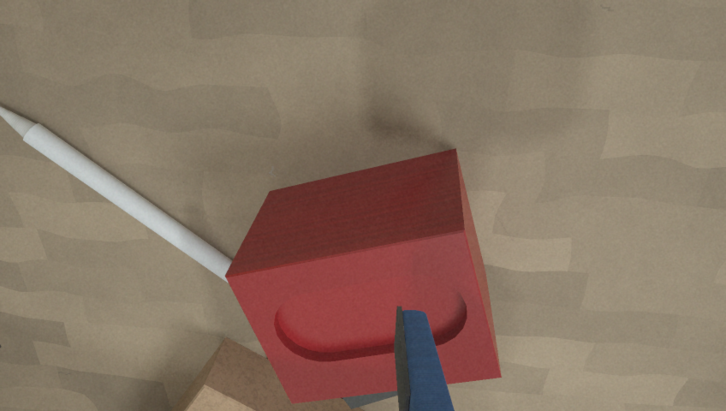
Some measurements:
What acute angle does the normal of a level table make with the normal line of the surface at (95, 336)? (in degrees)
0

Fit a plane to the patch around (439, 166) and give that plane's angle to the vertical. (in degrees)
0

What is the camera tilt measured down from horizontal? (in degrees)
59

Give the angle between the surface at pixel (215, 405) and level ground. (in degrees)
0

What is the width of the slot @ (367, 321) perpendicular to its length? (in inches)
1

